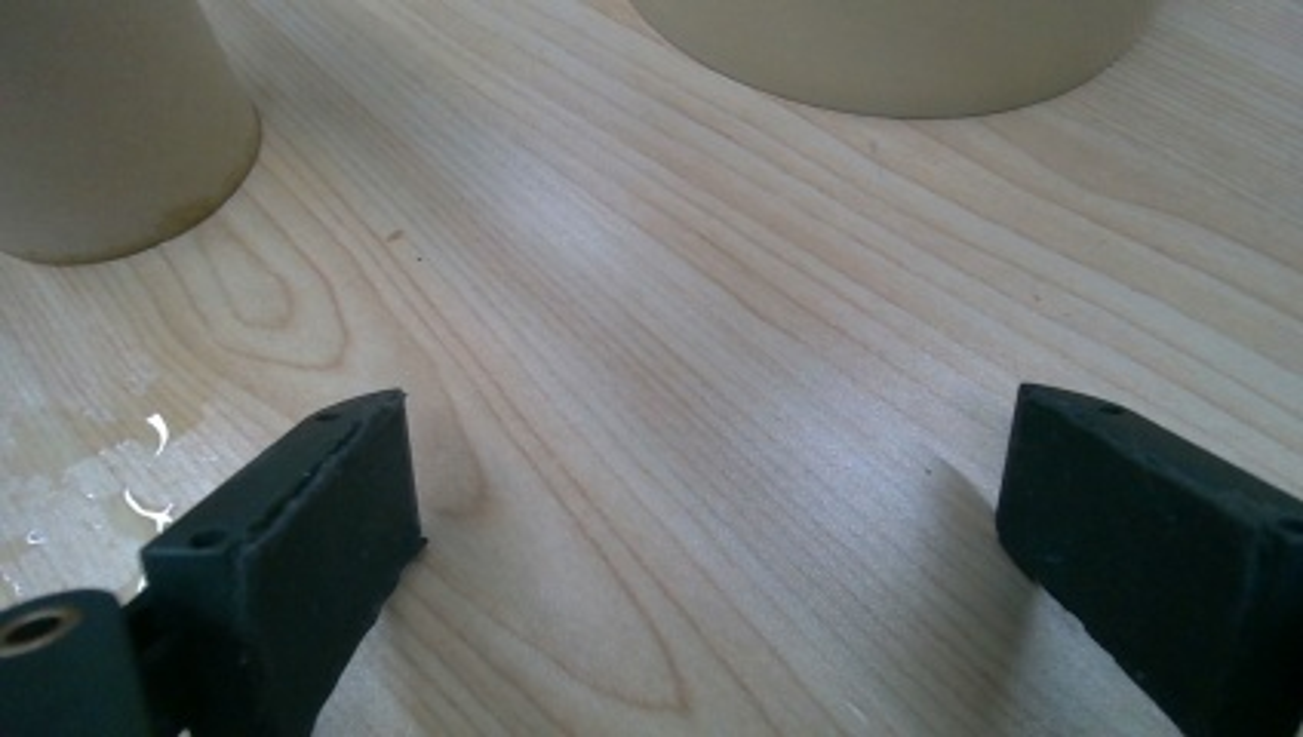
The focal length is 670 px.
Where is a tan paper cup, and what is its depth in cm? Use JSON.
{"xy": [874, 56], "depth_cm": 12.7}
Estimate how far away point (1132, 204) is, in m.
0.127
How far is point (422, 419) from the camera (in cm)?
10.6
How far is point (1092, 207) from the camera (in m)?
0.127
